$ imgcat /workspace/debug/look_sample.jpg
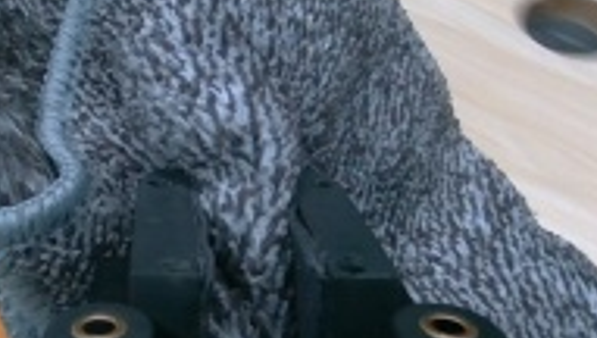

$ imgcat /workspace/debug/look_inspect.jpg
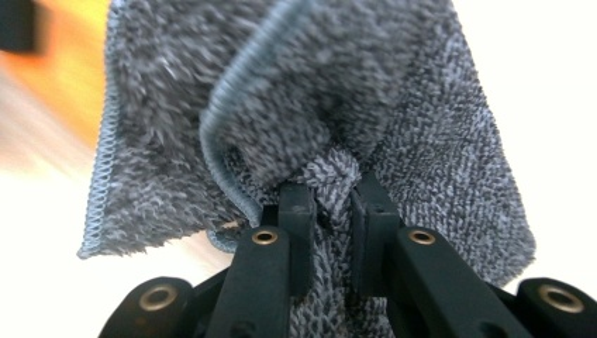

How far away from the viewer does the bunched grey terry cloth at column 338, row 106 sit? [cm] The bunched grey terry cloth at column 338, row 106 sits about 8.8 cm away.
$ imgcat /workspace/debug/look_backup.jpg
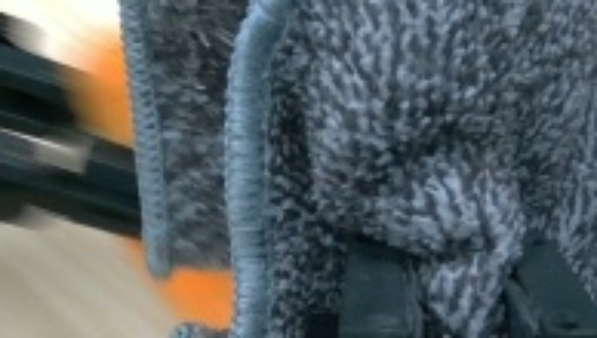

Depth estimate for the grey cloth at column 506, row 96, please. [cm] Roughly 8.6 cm from the viewpoint.
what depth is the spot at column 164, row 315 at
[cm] The depth is 25.1 cm.
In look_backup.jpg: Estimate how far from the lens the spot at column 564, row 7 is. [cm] 8.5 cm.
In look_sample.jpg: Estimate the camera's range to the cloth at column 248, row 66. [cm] I'd say 10.1 cm.
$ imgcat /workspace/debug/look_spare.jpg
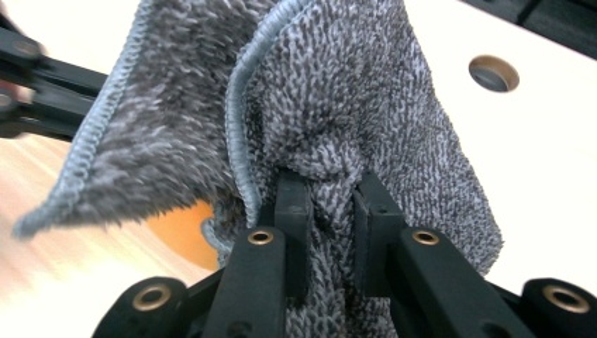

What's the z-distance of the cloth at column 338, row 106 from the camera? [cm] Somewhere near 8.6 cm.
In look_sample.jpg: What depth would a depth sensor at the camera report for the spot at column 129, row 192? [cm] Estimated at 9.4 cm.
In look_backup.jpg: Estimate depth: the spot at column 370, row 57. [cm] It's 8.0 cm away.
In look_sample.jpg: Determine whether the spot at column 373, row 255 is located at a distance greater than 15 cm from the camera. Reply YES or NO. NO
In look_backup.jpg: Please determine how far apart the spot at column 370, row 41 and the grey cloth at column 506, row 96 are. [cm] About 2.0 cm, straight-line.
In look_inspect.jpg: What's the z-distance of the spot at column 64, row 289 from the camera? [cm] Approximately 13.7 cm.
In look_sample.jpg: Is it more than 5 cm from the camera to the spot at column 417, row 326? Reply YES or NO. YES
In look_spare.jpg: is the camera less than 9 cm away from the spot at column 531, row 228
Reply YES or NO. NO
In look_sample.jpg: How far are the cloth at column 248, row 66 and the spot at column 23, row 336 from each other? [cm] Approximately 5.2 cm.
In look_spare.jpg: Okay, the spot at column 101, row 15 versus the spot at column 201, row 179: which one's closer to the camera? Going with the spot at column 201, row 179.
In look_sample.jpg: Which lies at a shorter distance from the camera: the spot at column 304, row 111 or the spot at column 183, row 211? The spot at column 183, row 211 is the nearer one.
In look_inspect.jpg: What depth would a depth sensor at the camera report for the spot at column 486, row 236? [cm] Somewhere near 11.8 cm.
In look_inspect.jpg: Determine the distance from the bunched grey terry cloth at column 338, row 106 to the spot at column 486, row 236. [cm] About 8.1 cm.
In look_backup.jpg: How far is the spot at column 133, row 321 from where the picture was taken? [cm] Depth: 25.2 cm.
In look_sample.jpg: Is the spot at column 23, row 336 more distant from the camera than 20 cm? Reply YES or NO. NO
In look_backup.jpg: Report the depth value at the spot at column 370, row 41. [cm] Somewhere near 8.0 cm.
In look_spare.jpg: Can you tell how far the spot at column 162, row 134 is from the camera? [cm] The camera is 8.7 cm from the spot at column 162, row 134.
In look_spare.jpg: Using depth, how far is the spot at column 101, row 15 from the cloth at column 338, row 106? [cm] ~35.1 cm
